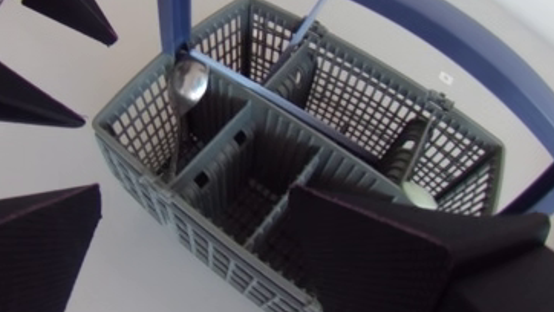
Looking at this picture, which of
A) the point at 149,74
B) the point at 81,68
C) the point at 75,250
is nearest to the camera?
the point at 75,250

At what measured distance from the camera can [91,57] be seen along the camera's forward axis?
1.118ft

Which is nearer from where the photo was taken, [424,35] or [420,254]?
[420,254]

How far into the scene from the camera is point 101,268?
0.245 meters

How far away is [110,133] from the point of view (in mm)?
186

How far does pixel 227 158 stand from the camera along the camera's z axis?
8.16 inches

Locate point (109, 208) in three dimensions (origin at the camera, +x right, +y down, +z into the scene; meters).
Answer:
(-0.138, 0.048, 0.268)

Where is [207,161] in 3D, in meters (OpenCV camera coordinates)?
(-0.039, 0.003, 0.193)

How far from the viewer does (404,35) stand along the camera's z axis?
1.336 feet

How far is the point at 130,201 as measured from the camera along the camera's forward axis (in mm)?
275

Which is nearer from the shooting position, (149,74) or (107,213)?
(149,74)

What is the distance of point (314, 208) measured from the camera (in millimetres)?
96

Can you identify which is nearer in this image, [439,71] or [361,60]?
[361,60]

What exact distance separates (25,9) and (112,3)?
0.147 m

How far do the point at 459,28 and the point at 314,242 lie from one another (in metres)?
0.076

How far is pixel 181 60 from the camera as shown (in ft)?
0.657

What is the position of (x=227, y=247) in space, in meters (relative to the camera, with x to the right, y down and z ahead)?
(-0.022, 0.043, 0.158)

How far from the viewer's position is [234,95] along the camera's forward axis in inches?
7.98

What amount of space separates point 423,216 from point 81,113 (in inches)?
13.04

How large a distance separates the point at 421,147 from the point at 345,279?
15.3cm

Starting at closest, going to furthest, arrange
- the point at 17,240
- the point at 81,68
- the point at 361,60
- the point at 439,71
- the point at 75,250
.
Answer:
the point at 17,240, the point at 75,250, the point at 361,60, the point at 81,68, the point at 439,71

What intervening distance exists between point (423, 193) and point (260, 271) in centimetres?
9.6

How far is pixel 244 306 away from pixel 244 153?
0.121 m
